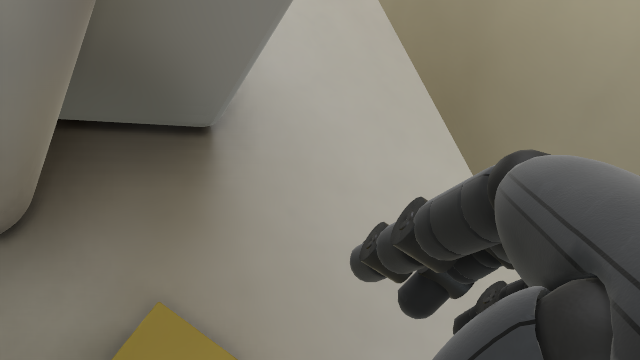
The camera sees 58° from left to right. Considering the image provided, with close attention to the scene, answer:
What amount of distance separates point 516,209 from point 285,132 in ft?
1.024

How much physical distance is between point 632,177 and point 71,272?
9.85 inches

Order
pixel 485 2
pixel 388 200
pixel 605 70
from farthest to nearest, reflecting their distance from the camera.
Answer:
1. pixel 485 2
2. pixel 605 70
3. pixel 388 200

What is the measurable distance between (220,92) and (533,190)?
0.840 ft

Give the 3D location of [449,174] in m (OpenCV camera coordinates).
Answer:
(0.111, -0.005, 0.493)

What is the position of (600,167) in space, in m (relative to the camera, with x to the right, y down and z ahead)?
(0.052, -0.002, 0.107)

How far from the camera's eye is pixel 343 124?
0.456 metres

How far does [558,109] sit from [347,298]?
47.4 cm

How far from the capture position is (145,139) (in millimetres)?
345

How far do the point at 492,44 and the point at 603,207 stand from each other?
0.744 meters

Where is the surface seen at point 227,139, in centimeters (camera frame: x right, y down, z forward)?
(-6.1, -2.7, 38.0)

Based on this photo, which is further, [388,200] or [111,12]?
[388,200]

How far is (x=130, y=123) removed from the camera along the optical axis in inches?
13.61

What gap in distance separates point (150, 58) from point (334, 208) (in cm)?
16.1

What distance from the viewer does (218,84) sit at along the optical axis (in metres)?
0.332

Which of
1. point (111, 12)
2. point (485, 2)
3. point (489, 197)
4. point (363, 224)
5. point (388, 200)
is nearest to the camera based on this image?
point (489, 197)

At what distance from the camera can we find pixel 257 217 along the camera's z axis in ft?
1.163

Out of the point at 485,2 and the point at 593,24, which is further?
the point at 485,2

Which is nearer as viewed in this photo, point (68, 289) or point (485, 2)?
point (68, 289)

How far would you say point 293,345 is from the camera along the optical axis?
315 mm

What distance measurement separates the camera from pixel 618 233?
84mm

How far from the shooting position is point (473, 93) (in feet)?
2.655

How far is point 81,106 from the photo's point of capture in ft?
1.011
